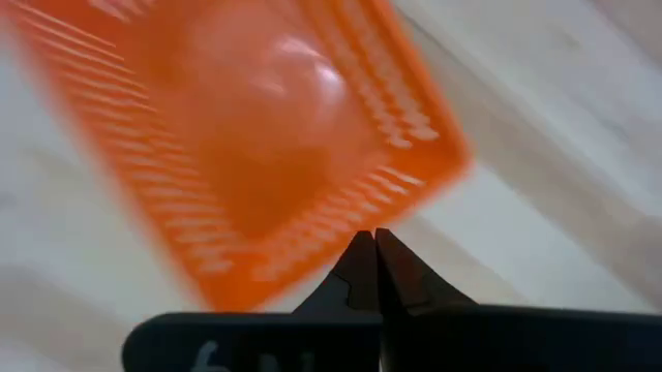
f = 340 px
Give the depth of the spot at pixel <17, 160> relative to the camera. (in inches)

~6.3 inches

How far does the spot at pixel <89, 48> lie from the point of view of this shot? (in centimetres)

~16.0 centimetres

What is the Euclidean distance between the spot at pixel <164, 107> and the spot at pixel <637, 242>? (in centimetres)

~28.6 centimetres

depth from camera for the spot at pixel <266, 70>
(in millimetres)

~172 millimetres

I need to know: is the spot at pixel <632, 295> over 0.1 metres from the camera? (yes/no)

Yes

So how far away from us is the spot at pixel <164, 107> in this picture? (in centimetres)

~16.7 centimetres

